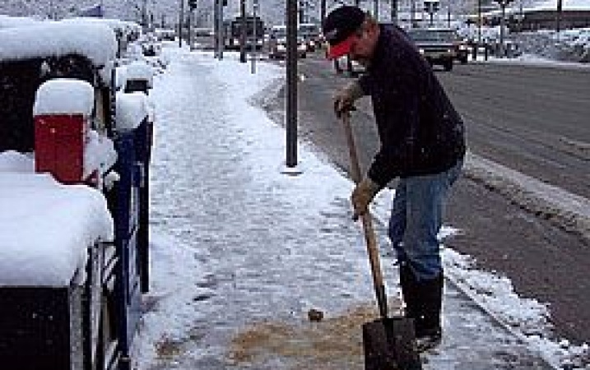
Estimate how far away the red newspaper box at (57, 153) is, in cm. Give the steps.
Edge pixels: (60, 114), (60, 182)
True span ≈ 23.3 cm
Span in the image = 182 - 114 = 68 px
Focal length ≈ 1120 px
Depth = focal length * true span / span in the image = 1120 * 23.3 / 68 = 383.8 cm
